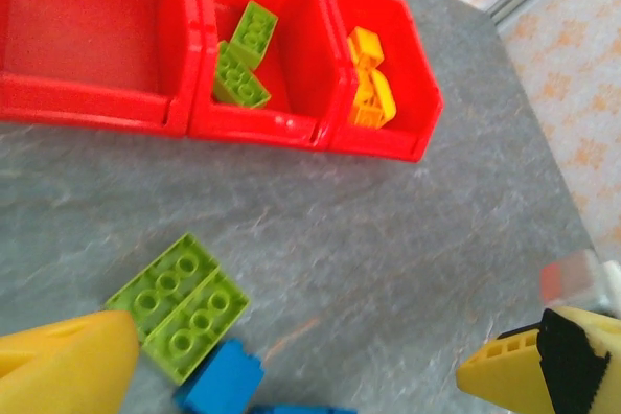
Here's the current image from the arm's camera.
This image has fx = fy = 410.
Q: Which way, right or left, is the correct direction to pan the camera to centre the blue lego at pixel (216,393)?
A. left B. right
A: A
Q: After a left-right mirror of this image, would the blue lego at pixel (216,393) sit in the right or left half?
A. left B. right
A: B
